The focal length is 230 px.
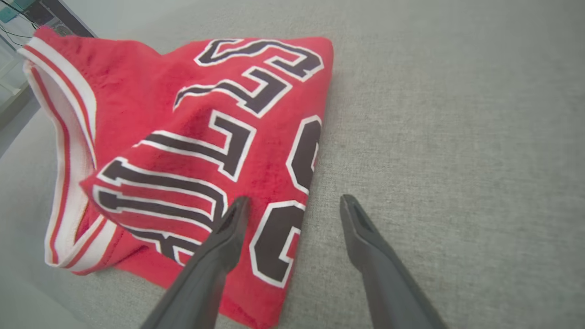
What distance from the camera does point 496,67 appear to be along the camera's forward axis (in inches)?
4.56

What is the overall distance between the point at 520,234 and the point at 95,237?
215mm

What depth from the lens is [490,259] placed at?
8.8cm

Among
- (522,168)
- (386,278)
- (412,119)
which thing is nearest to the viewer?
(386,278)

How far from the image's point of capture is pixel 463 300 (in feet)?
0.284

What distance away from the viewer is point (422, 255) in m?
0.097

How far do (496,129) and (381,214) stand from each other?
0.067m

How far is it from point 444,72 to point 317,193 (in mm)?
100

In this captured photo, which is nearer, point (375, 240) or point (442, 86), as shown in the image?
point (375, 240)

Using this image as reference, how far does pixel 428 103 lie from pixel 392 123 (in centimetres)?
2.1

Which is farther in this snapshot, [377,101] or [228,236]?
[377,101]

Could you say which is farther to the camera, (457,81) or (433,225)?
(457,81)

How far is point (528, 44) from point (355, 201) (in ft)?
0.443

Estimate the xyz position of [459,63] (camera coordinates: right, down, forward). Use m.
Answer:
(0.095, -0.068, 0.125)

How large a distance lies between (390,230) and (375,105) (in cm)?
7.2

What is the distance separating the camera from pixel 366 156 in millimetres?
121

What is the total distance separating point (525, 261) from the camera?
0.274 feet

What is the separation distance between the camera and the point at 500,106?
0.106 metres

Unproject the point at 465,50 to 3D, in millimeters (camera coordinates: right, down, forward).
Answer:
(101, -77, 128)

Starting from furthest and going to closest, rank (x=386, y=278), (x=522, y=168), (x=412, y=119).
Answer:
1. (x=412, y=119)
2. (x=522, y=168)
3. (x=386, y=278)

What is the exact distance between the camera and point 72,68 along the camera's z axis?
13.1cm

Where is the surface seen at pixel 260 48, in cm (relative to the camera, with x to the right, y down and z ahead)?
(-1.6, -6.9, 11.5)

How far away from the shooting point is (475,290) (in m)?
0.086
